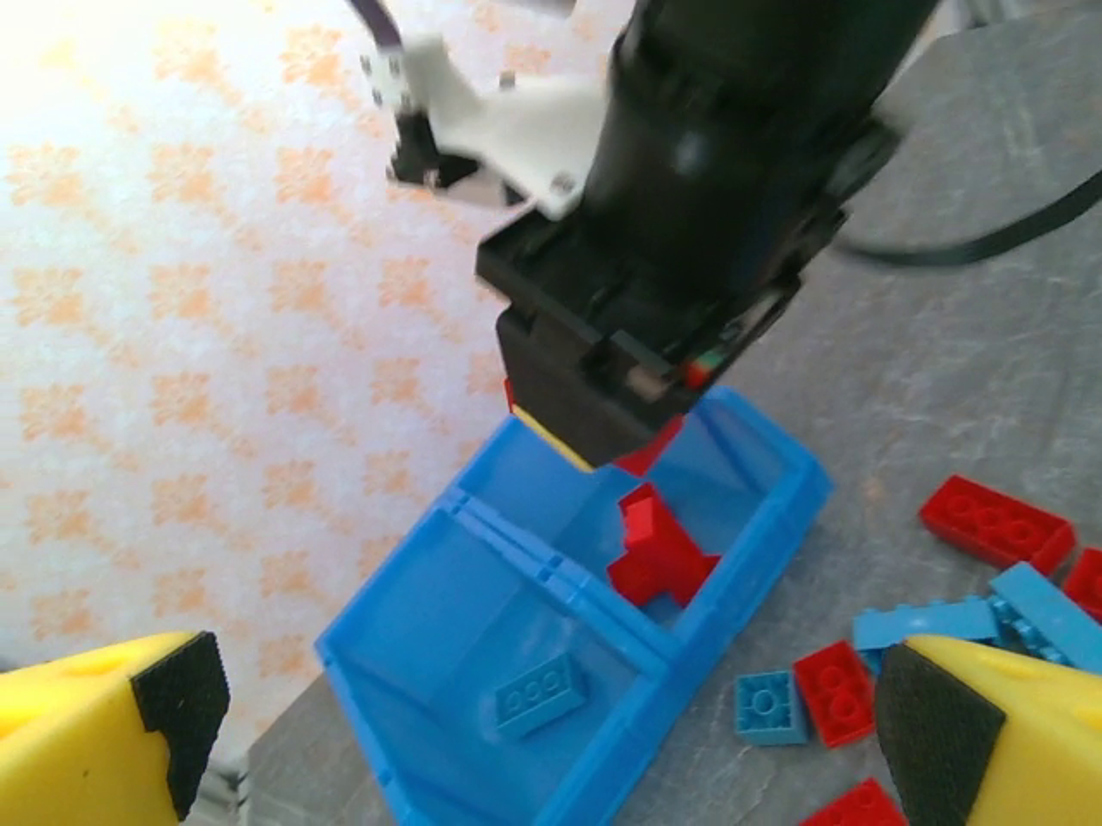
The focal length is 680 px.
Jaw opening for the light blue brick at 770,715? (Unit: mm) 37 millimeters.
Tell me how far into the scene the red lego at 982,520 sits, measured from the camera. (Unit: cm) 36.1 centimeters.
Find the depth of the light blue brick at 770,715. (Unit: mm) 358 millimeters.
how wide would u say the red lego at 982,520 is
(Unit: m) 0.037 meters.
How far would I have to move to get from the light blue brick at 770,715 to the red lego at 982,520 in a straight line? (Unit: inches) 6.1 inches.
